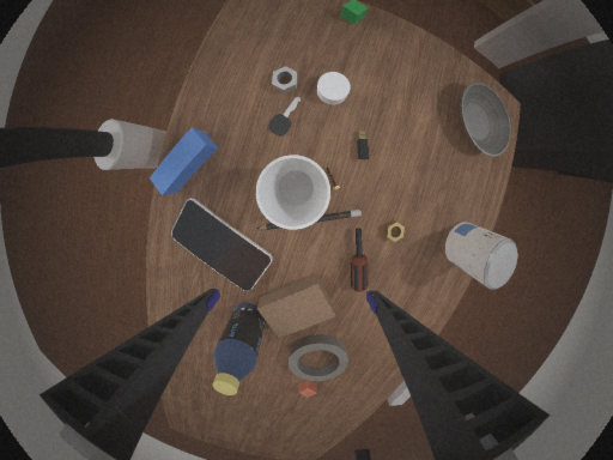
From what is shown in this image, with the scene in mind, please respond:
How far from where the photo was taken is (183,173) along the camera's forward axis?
0.258 metres

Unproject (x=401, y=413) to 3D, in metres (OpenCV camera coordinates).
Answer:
(0.931, 1.797, 1.512)

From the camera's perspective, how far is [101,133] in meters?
0.222

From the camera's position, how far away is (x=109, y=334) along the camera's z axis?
4.165 ft

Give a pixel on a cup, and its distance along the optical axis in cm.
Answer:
(292, 192), 29.5 cm

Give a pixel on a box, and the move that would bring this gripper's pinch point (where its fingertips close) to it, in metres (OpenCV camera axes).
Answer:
(296, 307), offset (-0.005, 0.068, 0.167)

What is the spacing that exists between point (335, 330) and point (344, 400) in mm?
244

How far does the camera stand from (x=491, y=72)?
80.2 centimetres

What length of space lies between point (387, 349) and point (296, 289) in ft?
0.776

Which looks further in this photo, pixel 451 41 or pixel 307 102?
pixel 451 41

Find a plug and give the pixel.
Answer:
(363,146)

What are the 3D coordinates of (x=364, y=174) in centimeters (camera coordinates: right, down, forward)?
(8.0, -7.7, 29.4)

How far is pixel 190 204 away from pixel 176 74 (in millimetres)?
1080

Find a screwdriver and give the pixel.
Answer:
(359, 266)

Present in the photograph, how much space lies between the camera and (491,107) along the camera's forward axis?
246mm

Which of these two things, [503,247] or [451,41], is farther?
[451,41]

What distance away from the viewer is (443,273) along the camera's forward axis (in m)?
0.334

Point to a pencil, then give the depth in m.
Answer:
[323,219], 0.301 m

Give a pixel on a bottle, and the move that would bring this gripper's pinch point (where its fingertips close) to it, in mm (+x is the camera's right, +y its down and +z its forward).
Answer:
(238, 347), offset (-75, 105, 104)

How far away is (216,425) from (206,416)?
65 millimetres

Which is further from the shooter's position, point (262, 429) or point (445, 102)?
point (262, 429)

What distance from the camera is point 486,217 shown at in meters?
0.310

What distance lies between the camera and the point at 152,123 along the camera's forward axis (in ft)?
2.938
